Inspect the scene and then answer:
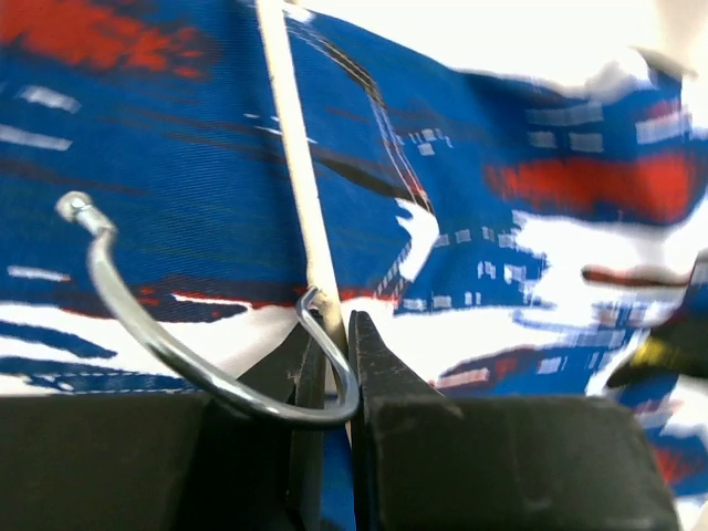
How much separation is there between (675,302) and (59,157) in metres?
0.293

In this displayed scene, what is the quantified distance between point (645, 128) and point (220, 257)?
8.26 inches

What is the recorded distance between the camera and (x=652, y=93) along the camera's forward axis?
0.701 feet

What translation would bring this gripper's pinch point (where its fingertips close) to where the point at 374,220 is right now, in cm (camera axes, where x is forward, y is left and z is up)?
(2.8, -1.3, 3.7)

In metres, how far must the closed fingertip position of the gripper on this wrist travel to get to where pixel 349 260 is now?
0.029

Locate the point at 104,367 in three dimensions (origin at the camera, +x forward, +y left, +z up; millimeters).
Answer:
(138, 81, -31)

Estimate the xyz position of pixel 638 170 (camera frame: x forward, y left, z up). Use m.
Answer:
(0.214, -0.141, 0.050)

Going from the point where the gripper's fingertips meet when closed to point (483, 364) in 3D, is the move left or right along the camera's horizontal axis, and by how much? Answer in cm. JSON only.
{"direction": "right", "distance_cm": 6.4}

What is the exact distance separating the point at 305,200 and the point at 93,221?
7.0 centimetres

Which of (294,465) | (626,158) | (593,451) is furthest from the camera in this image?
(626,158)

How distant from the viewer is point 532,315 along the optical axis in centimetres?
21.2

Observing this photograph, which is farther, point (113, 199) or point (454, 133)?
point (454, 133)

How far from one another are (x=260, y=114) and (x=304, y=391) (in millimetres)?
118

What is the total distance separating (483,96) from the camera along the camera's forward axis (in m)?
0.210

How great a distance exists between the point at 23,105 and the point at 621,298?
0.272 metres

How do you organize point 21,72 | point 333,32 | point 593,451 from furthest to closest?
1. point 333,32
2. point 21,72
3. point 593,451

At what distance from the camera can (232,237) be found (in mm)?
156

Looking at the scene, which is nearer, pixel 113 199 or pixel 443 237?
pixel 113 199

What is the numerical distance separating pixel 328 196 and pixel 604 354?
169 millimetres

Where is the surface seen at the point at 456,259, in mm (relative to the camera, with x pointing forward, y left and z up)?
(193, -44, 5)

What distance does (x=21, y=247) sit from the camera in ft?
0.425

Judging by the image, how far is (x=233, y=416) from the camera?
0.137ft

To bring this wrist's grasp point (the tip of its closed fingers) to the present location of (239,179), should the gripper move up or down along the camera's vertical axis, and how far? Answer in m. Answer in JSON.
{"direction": "up", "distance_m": 0.050}

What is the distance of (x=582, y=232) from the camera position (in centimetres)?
22.5

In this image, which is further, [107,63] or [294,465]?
[107,63]

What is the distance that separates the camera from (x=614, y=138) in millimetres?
212

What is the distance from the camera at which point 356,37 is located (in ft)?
0.615
